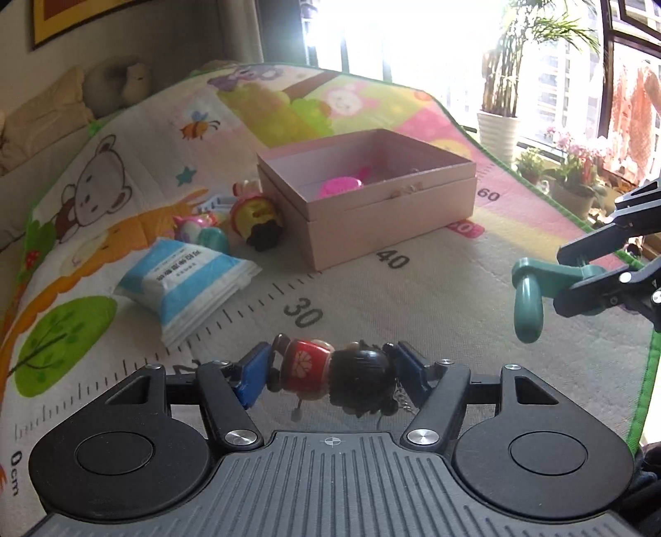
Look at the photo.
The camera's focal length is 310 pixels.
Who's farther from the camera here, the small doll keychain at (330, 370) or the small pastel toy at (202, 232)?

The small pastel toy

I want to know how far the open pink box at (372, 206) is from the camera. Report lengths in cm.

26.2 centimetres

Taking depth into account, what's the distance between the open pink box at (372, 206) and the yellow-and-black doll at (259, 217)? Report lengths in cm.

11.0 centimetres

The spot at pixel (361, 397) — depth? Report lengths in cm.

12.6 centimetres

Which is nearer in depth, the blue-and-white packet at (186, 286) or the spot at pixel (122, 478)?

The spot at pixel (122, 478)

